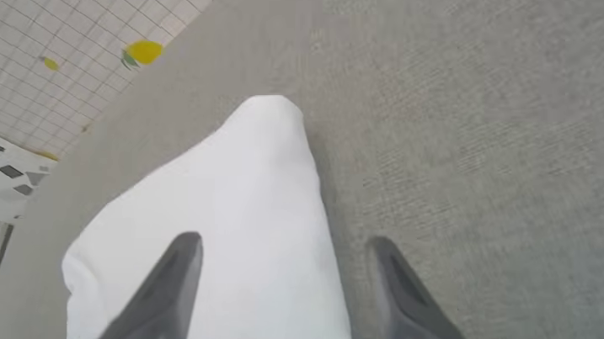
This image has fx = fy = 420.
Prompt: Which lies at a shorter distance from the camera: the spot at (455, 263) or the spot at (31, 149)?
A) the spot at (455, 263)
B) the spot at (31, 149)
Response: A) the spot at (455, 263)

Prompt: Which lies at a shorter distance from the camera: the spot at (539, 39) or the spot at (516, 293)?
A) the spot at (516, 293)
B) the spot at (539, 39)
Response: A) the spot at (516, 293)

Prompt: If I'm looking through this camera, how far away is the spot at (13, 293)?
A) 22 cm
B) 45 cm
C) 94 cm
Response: B) 45 cm

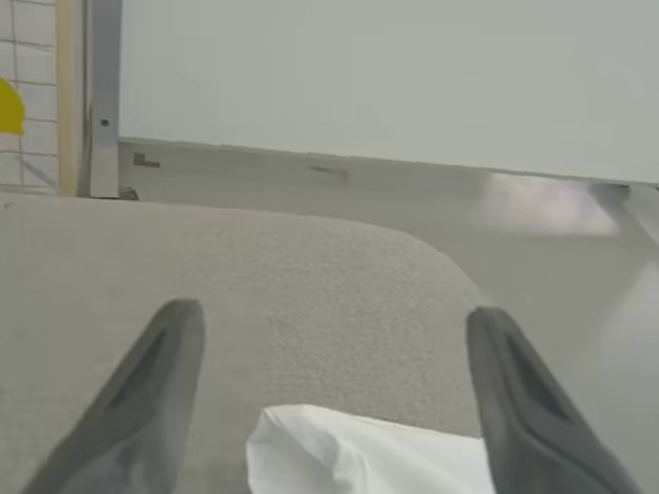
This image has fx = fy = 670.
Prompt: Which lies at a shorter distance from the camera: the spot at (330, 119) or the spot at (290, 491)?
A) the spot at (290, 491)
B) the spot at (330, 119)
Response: A) the spot at (290, 491)

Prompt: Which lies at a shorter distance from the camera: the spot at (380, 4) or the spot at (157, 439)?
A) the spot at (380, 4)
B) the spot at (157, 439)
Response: B) the spot at (157, 439)

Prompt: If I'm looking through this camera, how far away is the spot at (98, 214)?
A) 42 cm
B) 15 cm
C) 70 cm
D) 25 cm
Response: A) 42 cm

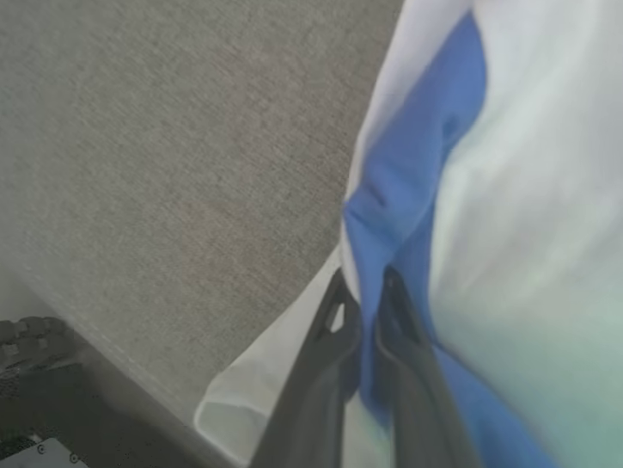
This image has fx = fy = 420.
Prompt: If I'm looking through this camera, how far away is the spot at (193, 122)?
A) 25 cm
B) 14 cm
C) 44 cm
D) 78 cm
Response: B) 14 cm

